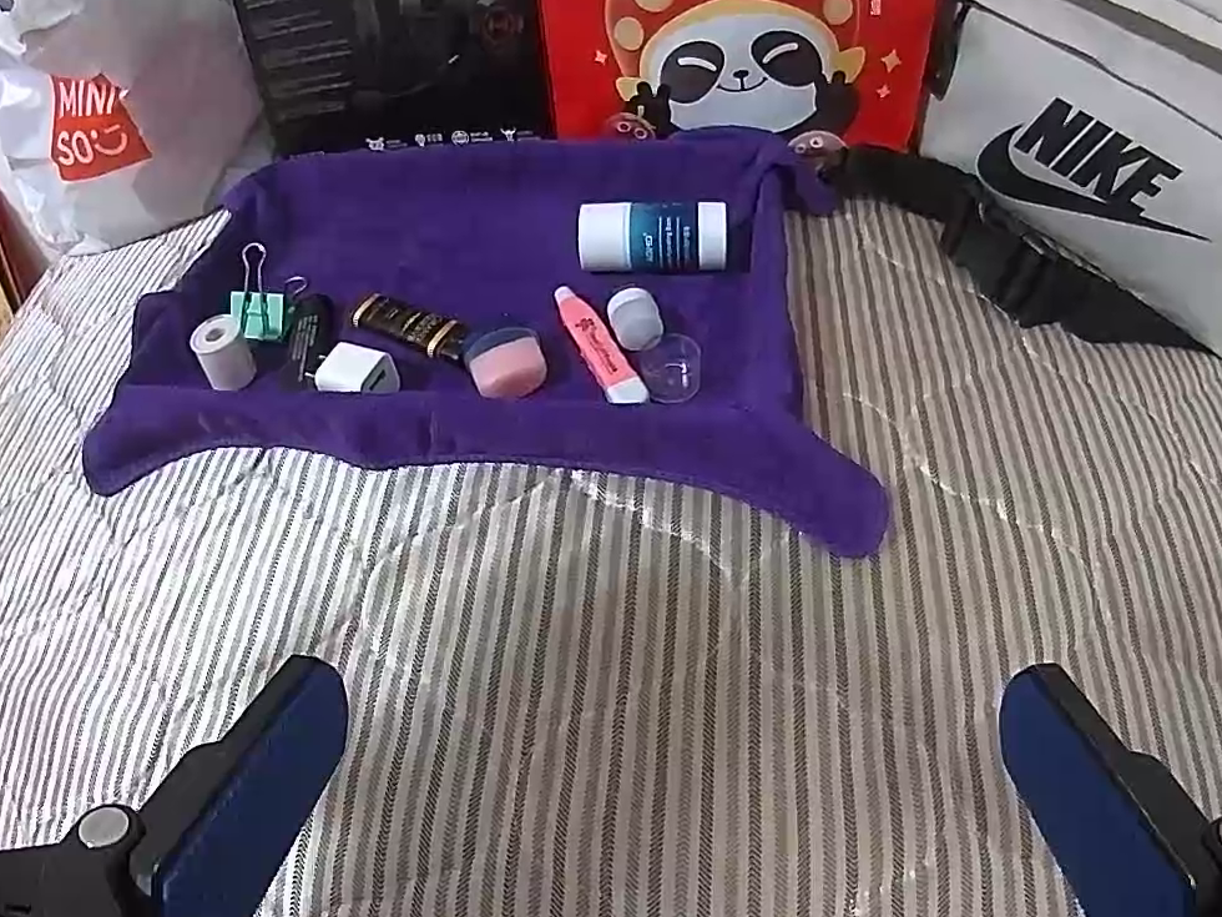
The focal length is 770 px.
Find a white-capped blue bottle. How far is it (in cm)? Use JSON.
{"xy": [621, 236], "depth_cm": 37.1}
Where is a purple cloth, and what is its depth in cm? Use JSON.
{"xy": [469, 236], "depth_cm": 42.2}
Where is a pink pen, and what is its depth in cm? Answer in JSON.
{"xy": [600, 354], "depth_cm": 34.4}
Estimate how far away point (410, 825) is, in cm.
23.2
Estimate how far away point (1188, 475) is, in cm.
31.4
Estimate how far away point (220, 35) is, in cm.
39.2
